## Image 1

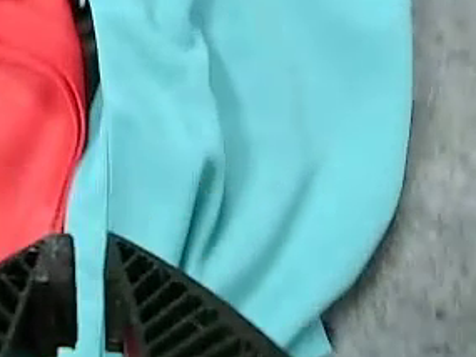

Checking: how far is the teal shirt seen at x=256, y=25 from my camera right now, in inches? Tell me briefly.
That's 11.7 inches.
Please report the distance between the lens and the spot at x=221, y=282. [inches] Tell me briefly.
Roughly 10.3 inches.
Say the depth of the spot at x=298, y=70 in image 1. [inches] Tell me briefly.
About 11.7 inches from the camera.
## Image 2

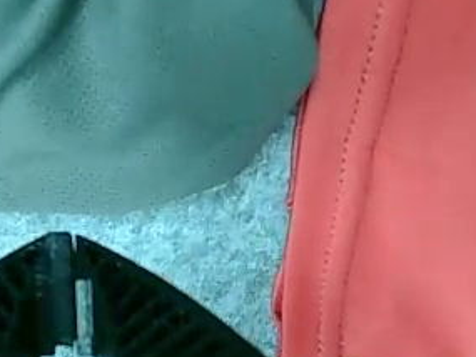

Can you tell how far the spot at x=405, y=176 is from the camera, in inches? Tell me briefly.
Its depth is about 7.9 inches.
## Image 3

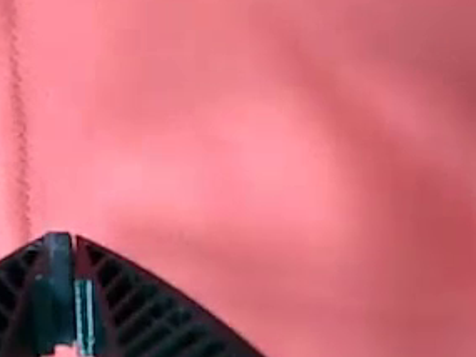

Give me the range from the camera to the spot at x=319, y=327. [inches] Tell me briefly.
Estimated at 7.1 inches.
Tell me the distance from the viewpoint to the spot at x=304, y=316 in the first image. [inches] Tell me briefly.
Looks like 10.9 inches.
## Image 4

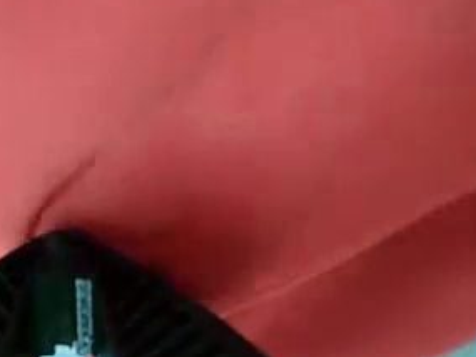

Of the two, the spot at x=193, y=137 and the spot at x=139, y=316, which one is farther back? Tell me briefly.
the spot at x=193, y=137
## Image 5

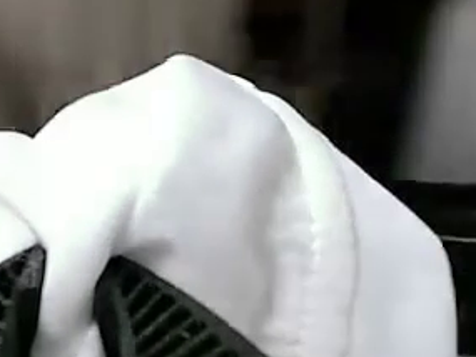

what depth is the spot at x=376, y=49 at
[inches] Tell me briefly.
The depth is 57.7 inches.
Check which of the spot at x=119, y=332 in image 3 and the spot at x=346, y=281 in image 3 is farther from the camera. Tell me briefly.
The spot at x=346, y=281 in image 3, by depth.
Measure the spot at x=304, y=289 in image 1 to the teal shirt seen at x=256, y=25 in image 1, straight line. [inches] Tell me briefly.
Best guess: 4.0 inches.
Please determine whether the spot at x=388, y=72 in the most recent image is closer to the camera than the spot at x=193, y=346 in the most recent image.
No
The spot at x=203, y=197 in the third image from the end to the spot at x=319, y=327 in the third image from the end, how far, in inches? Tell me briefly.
It's about 1.7 inches.
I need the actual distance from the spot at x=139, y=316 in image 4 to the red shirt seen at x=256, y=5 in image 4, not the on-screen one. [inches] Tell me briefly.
About 2.1 inches, straight-line.
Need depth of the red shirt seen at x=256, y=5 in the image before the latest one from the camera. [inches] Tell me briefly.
4.9 inches or so.
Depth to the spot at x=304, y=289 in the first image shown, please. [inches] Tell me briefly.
That's 10.9 inches.
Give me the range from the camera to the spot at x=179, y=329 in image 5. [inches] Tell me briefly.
About 4.1 inches from the camera.
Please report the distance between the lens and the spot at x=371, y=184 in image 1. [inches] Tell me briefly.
11.5 inches.
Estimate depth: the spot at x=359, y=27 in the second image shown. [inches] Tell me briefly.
About 7.2 inches from the camera.
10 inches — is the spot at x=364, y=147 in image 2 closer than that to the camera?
Yes
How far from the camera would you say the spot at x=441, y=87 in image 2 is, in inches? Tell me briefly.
The spot at x=441, y=87 in image 2 sits about 7.6 inches away.
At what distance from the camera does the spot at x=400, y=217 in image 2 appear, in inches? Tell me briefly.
That's 8.1 inches.
